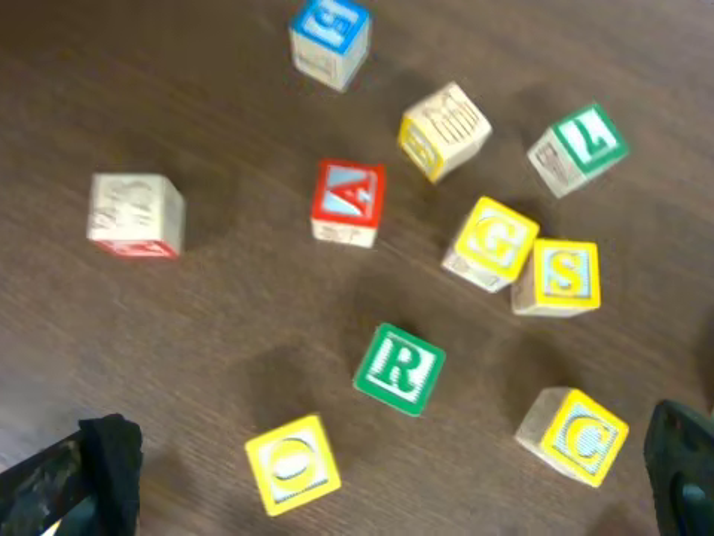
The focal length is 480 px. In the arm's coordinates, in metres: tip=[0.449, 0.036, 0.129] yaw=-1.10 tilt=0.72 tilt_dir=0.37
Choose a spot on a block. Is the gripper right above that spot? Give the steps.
Block: pixel (290, 453)
Where the gripper would land: (351, 415)
Error right in the picture ≈ -0.025 m
Error up in the picture ≈ -0.013 m
Picture right, in the arm's axes = (cos(yaw), sin(yaw)) = (cos(-1.10), sin(-1.10)) = (0.454, -0.891)
Picture up, in the arm's axes = (-sin(yaw), cos(yaw)) = (0.891, 0.454)
Move = error right × picture right + error up × picture up = -0.025 × (0.454, -0.891) + (-0.013) × (0.891, 0.454) = (-0.023, 0.016) m
New position = tip + move = (0.449, 0.036) + (-0.023, 0.016) = (0.426, 0.052) m
Length of the move = √((-0.023)² + 0.016²) = 0.028 m
Lined up (within 0.02 m)? 0.028 ≥ 0.02, so no
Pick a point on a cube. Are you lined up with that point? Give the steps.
Cube: pixel (445, 127)
Where the gripper would land: (351, 415)
Error right in the picture ≈ 0.041 m
Error up in the picture ≈ 0.134 m
Picture right, in the arm's axes = (cos(yaw), sin(yaw)) = (cos(-1.10), sin(-1.10)) = (0.454, -0.891)
Picture up, in the arm's axes = (-sin(yaw), cos(yaw)) = (0.891, 0.454)
Move = error right × picture right + error up × picture up = 0.041 × (0.454, -0.891) + 0.134 × (0.891, 0.454) = (0.138, 0.024) m
New position = tip + move = (0.449, 0.036) + (0.138, 0.024) = (0.587, 0.060) m
Length of the move = √(0.138² + 0.024²) = 0.140 m
Lined up (within 0.02 m)? 0.140 ≥ 0.02, so no
